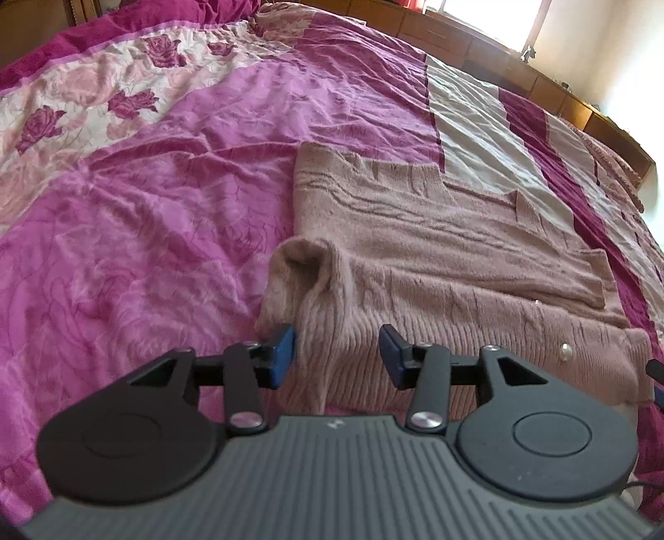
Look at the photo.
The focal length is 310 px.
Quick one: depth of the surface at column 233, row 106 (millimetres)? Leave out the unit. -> 393
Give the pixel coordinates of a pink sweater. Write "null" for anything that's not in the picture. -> column 436, row 266
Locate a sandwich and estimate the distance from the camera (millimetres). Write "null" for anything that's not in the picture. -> null
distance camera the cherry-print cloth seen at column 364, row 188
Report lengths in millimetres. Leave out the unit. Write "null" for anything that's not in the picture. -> null
